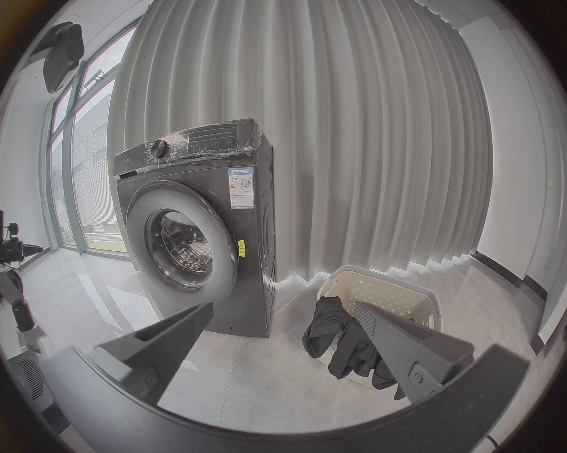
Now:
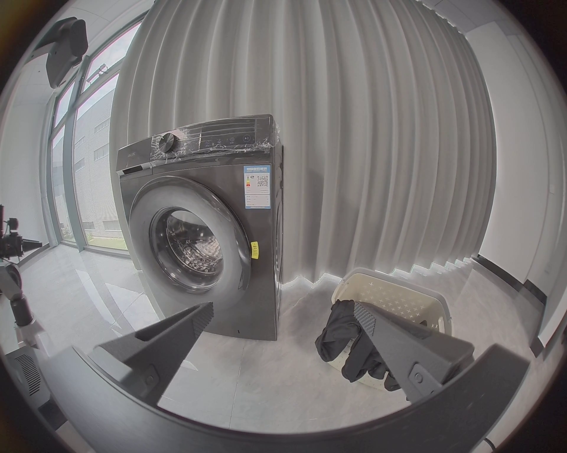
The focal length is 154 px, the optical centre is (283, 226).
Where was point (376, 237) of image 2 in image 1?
[369, 235]
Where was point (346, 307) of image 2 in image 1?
[330, 304]
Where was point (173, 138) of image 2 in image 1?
[163, 144]
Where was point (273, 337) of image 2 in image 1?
[265, 335]
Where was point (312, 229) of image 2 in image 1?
[304, 228]
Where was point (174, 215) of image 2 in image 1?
[168, 217]
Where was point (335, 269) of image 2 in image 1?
[329, 267]
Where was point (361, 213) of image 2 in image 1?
[353, 211]
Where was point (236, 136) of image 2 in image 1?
[221, 140]
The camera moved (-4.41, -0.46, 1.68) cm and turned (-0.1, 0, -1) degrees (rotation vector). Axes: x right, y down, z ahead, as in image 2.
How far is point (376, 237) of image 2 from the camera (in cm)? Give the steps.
Same point in image 1: (369, 235)
Lens distortion: too large to triangulate
Depth ≈ 89.1 cm
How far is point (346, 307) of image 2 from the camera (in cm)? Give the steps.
Same point in image 1: (330, 304)
Lens distortion: too large to triangulate
Depth ≈ 36.5 cm
